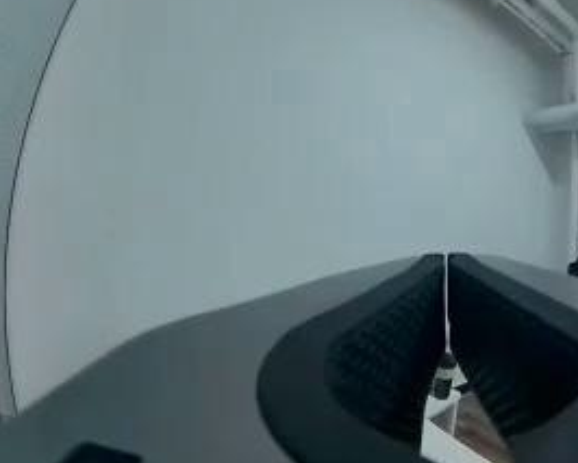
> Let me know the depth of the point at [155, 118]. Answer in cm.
Somewhere near 128.8 cm.
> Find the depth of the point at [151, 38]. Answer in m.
1.223 m.
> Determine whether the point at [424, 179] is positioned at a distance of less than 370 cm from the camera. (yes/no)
yes
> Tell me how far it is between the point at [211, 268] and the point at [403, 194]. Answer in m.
Estimated: 0.949 m.
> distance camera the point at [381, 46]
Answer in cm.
I'd estimate 149.1 cm.
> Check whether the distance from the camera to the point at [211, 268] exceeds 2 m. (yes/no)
no
